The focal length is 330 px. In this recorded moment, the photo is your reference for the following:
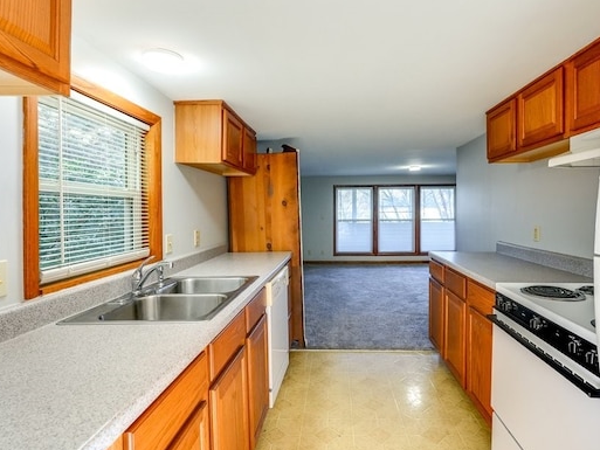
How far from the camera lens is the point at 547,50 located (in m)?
1.50

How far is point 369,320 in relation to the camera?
3873 mm

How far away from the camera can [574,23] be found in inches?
50.1

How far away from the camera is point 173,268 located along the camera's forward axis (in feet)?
7.40

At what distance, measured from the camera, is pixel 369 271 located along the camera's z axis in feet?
22.4

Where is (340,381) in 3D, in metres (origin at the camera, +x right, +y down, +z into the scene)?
(0.32, 1.20, 2.56)

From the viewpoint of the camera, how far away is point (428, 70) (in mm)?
1760

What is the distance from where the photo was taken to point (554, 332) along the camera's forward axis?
1.18 metres

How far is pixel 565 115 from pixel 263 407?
2303mm

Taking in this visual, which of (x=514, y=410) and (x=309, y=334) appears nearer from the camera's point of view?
(x=514, y=410)

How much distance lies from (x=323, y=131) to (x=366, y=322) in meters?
2.20

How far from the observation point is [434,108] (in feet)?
7.92

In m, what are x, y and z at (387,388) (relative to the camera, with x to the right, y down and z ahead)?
(0.65, 1.20, 2.43)

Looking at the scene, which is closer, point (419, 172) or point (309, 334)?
point (309, 334)

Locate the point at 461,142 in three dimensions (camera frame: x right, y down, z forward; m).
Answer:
(1.84, -0.95, 3.63)

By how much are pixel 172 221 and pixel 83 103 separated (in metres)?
0.89

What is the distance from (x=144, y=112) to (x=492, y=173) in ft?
9.76

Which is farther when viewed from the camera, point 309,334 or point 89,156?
point 309,334

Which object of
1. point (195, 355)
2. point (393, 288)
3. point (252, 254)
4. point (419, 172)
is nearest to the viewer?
point (195, 355)

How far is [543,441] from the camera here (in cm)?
122

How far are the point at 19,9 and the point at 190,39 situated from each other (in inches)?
33.0

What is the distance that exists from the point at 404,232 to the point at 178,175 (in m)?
6.27

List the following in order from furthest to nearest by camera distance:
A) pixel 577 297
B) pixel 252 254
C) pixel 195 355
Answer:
pixel 252 254, pixel 577 297, pixel 195 355
